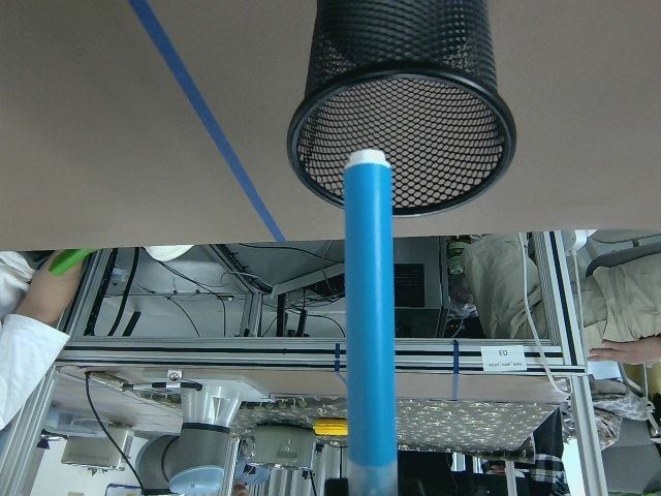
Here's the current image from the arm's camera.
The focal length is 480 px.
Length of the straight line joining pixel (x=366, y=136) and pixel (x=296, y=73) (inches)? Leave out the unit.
3.0

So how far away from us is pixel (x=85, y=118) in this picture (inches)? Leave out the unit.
13.0

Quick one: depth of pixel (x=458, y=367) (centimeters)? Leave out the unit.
96.1

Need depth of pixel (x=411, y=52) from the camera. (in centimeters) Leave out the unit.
16.6

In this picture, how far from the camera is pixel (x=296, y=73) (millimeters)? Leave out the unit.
284

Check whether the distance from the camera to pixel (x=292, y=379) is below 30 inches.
no

